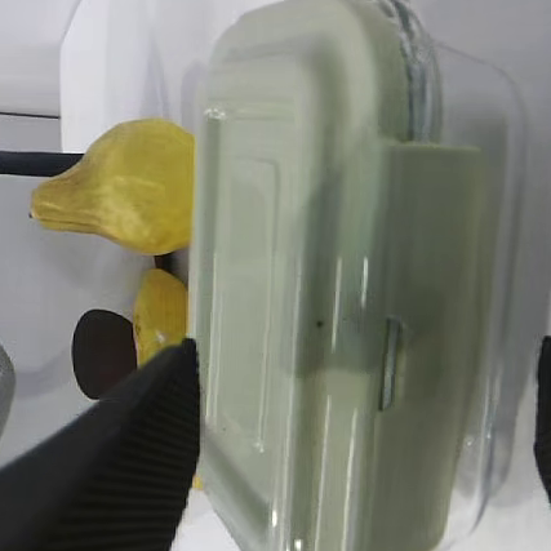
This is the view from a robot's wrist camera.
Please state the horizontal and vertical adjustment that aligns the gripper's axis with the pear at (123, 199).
11.9cm to the left, 3.8cm down

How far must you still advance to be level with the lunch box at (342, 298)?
0.9cm

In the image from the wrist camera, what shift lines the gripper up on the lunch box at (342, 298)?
0.4cm to the left, 1.3cm up

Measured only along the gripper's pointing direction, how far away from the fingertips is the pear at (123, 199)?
20.8cm

